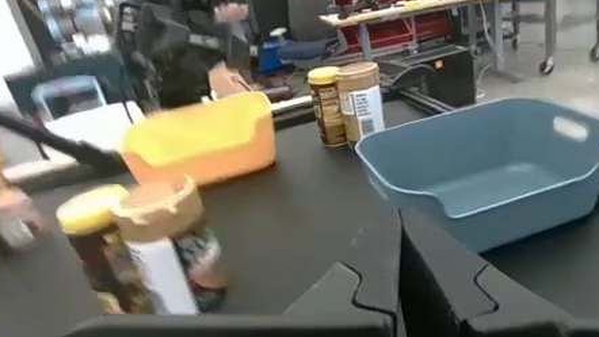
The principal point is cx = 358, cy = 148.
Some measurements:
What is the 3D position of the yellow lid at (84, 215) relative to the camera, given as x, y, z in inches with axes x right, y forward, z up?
(-7.7, 12.3, -1.9)
